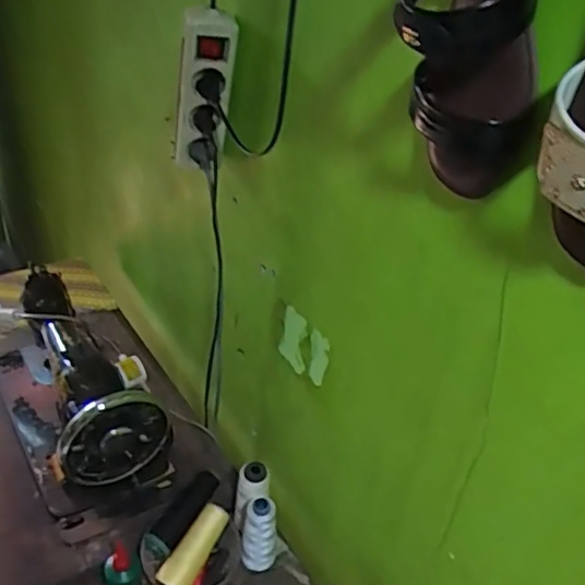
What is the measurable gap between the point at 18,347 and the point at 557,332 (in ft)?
2.972

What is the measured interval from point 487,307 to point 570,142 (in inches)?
7.66

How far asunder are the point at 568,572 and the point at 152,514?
54.8 centimetres

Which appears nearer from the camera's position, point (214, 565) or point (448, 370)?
point (448, 370)

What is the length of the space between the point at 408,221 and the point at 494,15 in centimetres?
20.9

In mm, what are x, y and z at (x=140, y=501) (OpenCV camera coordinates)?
(-214, 293, 875)

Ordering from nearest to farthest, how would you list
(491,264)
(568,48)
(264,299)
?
(568,48)
(491,264)
(264,299)

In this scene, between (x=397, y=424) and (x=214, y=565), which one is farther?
(x=214, y=565)

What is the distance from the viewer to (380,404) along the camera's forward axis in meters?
0.661

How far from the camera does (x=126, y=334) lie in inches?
47.45

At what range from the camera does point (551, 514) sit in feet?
1.645

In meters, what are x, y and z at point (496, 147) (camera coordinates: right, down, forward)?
(0.135, -0.096, 0.417)

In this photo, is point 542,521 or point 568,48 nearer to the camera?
point 568,48

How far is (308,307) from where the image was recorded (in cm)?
74.6

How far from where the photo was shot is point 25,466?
89.6 cm

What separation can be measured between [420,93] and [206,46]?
0.905 feet

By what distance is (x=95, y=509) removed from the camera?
84.8cm

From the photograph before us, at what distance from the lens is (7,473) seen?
88.4 centimetres

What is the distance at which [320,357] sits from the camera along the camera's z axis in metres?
0.734

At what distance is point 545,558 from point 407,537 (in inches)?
7.46

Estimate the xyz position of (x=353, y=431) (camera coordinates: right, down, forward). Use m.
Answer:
(0.070, 0.160, 0.721)

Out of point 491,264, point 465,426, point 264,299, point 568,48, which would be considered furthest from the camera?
point 264,299

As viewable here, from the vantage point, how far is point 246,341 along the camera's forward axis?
2.955 feet
